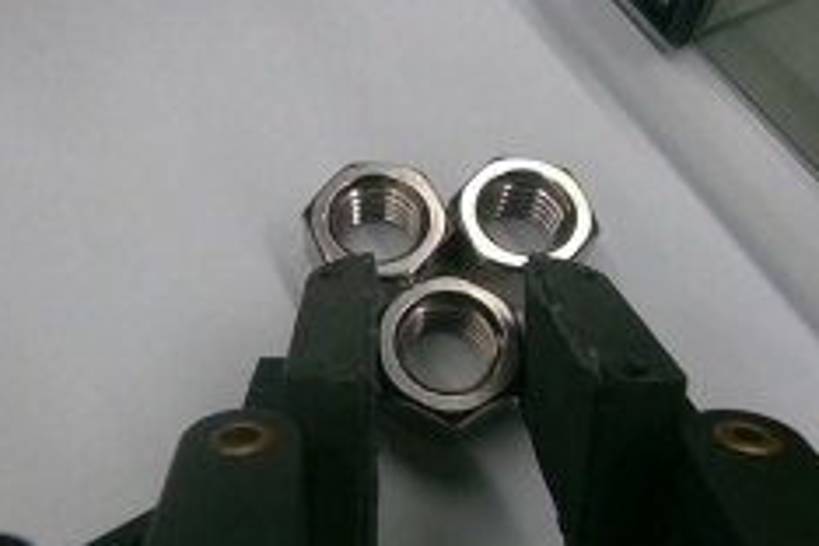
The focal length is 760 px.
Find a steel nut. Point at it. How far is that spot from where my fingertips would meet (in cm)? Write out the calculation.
Where the fingertips would meet: pixel (447, 316), depth ≈ 11.2 cm
Steel nut: pixel (453, 309), depth ≈ 9.8 cm
Ahead = object depth - fingertip depth = 9.8 - 11.2 = -1.4 cm
Right of the fingertips ≈ 0.0 cm
Down from the fingertips ≈ -0.2 cm
Straight-line distance = √(ahead² + right² + down²) = √((-1.4)² + 0.0² + (-0.2)²) = 1.4 cm
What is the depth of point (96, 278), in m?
0.124
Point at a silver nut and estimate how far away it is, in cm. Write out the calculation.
Position in the image: (376, 194)
Edge pixels: (312, 201), (441, 235)
Apparent span = √((441 - 312)² + (235 - 201)²) = 133 px
Actual span ≈ 1.7 cm
Depth = focal length × actual span / apparent span = 760 × 1.7 / 133 = 9.7 cm
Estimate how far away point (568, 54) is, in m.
0.149
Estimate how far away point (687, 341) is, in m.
0.121
